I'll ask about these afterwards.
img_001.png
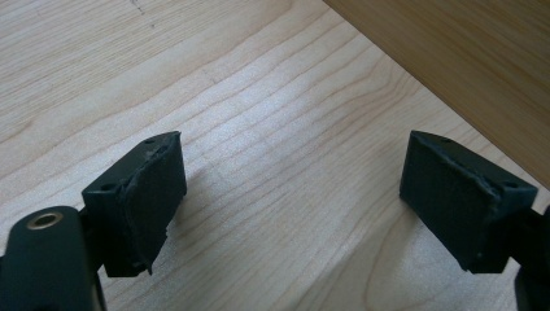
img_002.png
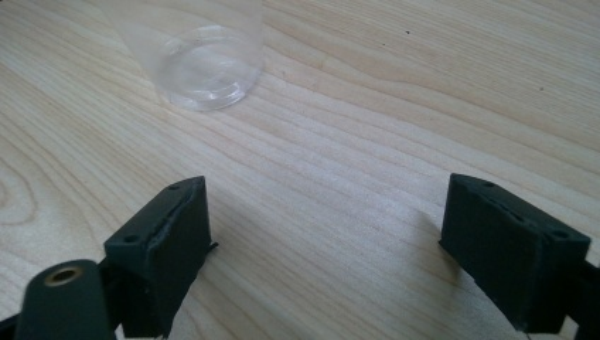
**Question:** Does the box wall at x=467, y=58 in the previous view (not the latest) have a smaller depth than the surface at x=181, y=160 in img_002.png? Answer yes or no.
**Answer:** Yes

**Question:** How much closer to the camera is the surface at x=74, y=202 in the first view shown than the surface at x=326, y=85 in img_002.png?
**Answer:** 4.0 cm

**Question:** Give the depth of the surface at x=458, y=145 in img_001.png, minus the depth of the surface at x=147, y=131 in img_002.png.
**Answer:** -4.6 cm

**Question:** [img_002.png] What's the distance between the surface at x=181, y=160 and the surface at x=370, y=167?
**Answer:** 7.2 cm

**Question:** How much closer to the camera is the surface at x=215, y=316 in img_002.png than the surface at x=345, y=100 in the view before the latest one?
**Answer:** 2.4 cm

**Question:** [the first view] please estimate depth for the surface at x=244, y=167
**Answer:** 10.3 cm

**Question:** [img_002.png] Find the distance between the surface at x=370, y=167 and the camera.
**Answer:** 11.7 cm

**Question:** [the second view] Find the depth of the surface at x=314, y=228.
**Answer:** 10.5 cm

